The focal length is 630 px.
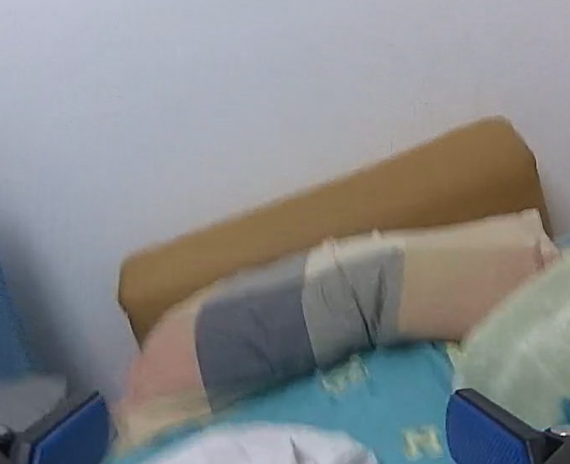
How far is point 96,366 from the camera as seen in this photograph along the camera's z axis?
1.392 m

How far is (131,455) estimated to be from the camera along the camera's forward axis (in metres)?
0.822

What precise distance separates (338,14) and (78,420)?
3.916 feet

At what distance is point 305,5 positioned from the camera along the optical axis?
1.197m

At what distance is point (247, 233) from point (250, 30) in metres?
0.408

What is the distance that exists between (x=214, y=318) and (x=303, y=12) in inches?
25.42

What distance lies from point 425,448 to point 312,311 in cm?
29.9

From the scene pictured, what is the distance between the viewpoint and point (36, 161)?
4.267 feet

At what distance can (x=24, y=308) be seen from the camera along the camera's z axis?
1.380 m

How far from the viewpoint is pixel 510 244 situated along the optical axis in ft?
2.912

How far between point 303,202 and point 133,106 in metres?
0.410

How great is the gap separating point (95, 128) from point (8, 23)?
0.320 m

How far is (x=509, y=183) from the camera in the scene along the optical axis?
1.129 meters

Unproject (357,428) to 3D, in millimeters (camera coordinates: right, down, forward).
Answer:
(86, 231, 714)

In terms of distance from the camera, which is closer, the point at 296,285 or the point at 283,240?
the point at 296,285

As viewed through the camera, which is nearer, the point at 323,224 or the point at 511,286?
the point at 511,286

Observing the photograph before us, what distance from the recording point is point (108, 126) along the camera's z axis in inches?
50.18

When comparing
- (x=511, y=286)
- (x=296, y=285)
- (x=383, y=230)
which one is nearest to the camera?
(x=511, y=286)

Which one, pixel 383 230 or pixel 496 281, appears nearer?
pixel 496 281

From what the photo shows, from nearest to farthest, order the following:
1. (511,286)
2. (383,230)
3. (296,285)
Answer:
(511,286) → (296,285) → (383,230)

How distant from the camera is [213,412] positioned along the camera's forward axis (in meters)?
0.851

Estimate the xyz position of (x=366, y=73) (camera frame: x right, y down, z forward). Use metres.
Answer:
(0.161, -0.317, 1.219)

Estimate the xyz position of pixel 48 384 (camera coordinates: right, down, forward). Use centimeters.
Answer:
(-46.1, 29.5, 113.9)
